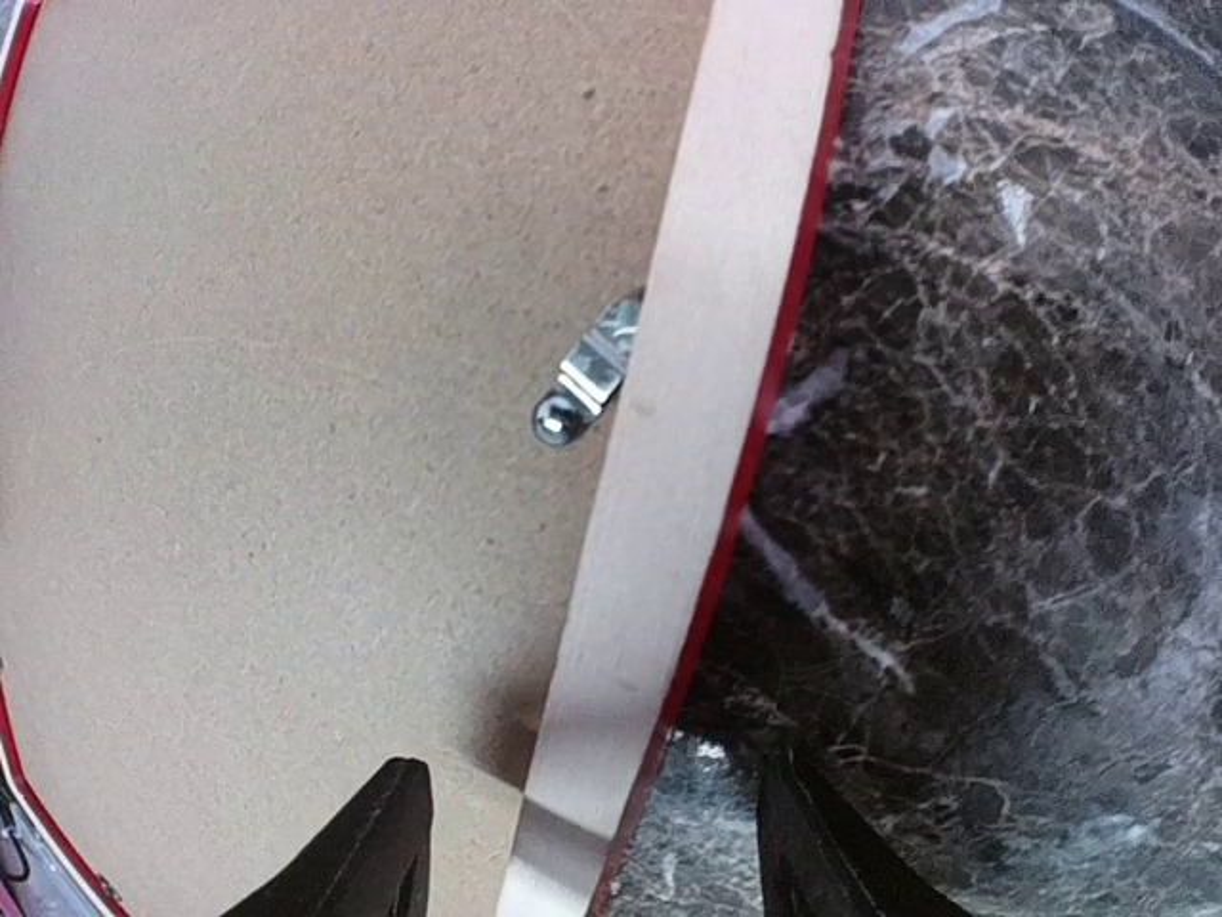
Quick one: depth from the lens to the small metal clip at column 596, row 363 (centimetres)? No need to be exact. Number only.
9
